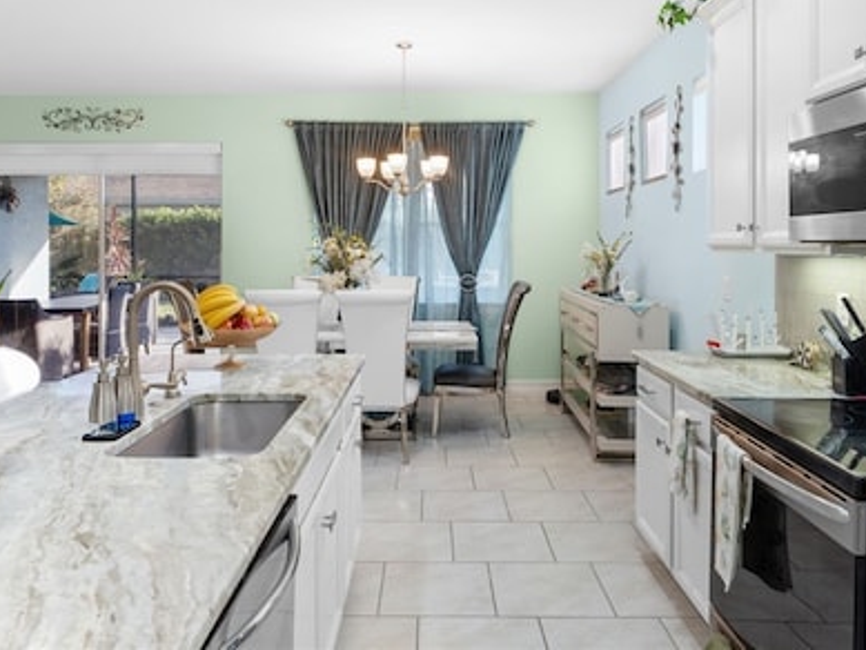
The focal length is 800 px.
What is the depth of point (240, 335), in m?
2.596
